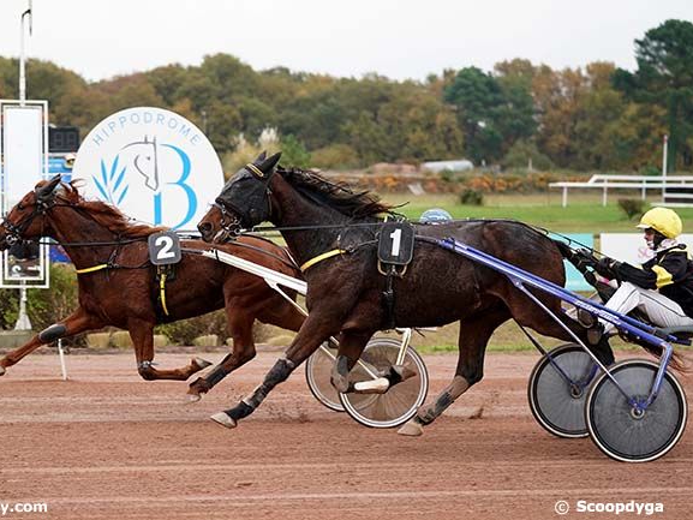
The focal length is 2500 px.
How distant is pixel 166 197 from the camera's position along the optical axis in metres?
26.1

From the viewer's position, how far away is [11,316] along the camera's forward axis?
28.4 metres

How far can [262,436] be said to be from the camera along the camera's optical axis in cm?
1653

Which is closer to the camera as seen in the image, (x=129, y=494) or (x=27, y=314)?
(x=129, y=494)

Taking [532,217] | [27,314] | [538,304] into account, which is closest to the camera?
[538,304]

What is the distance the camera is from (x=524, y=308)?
623 inches

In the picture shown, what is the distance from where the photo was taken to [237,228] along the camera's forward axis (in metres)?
15.9

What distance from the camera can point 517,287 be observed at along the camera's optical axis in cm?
1567

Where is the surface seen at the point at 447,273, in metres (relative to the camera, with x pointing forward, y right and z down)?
(15.81, 0.64, 0.08)

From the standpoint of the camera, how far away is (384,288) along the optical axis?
15781 mm

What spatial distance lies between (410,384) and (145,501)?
4813mm

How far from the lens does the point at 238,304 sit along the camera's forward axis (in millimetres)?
18390

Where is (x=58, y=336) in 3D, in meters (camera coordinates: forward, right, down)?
(18.36, -2.12, 0.56)

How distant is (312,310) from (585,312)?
5.61 ft

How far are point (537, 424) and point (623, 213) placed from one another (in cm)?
4206

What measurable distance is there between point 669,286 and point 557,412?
65.5 inches

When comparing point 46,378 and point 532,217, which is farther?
point 532,217

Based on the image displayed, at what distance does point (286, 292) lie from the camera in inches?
738

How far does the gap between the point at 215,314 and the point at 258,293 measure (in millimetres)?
10324

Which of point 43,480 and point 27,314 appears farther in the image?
point 27,314

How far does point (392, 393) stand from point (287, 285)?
42.4 inches

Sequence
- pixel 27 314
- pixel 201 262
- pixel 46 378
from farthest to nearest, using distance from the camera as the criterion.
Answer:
pixel 27 314
pixel 46 378
pixel 201 262

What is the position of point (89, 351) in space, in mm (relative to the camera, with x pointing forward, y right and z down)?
(27515, -2827, 1004)
